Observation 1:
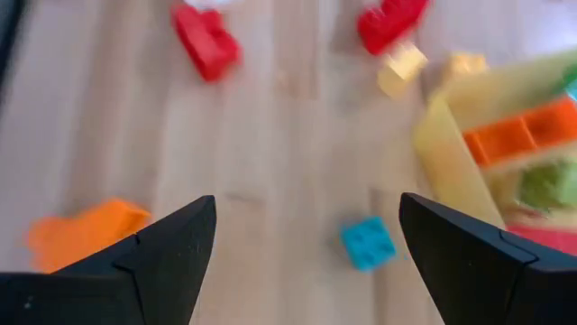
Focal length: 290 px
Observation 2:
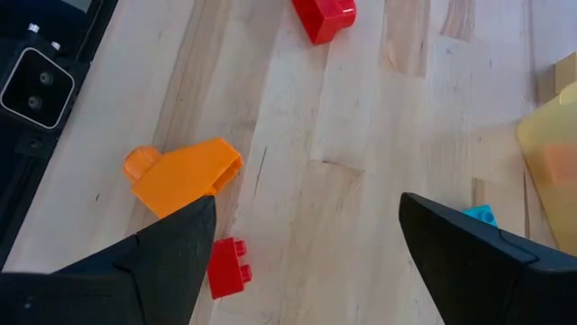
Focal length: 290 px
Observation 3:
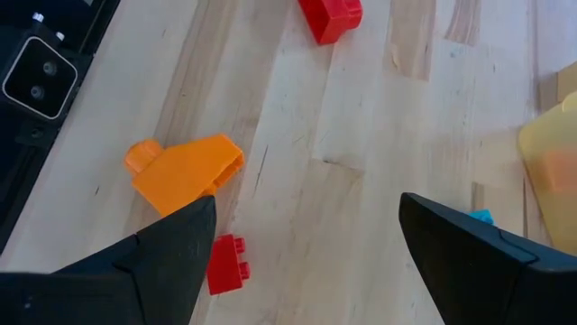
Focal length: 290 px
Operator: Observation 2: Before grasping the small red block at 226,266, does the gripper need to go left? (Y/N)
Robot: Y
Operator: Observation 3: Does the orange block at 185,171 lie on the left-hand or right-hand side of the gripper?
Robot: left
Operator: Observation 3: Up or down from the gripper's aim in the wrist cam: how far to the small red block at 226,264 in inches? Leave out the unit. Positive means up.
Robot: -2.5
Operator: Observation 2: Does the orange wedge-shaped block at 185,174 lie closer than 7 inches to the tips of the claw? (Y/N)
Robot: Y
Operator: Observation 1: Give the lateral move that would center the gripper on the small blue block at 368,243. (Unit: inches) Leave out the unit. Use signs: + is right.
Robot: +2.0
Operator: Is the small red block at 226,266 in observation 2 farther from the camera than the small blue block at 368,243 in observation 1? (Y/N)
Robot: N
